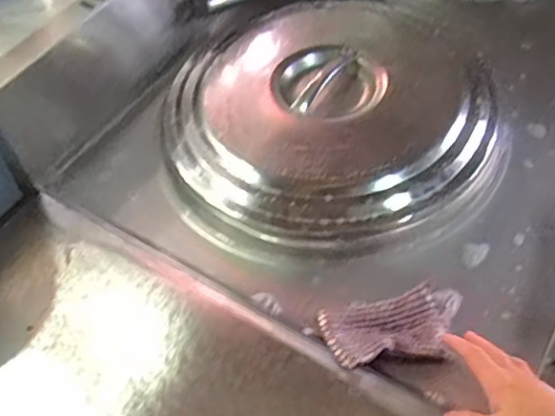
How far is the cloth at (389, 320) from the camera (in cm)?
59.4
